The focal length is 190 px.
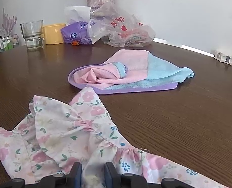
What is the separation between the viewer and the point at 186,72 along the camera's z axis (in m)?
0.373

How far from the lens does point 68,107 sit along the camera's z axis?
0.185 metres

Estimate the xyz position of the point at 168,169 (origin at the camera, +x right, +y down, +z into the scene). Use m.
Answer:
(0.041, 0.056, 0.130)

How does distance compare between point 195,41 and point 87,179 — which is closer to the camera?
point 87,179

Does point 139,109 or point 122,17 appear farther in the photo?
point 122,17

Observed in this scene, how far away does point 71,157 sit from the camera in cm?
14.6

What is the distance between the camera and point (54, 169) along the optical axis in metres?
0.139

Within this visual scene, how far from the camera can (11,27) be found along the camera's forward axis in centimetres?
193.3

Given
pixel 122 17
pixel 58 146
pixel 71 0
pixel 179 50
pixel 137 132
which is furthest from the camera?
pixel 71 0

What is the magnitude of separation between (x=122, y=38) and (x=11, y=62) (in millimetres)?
368

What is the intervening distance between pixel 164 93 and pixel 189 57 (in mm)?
300

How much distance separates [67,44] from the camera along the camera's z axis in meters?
0.683

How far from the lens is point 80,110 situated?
7.57 inches

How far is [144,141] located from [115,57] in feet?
0.773

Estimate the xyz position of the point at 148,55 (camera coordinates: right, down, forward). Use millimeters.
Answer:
(72, -86, 409)

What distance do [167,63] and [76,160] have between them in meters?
0.322

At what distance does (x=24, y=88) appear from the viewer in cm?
33.6
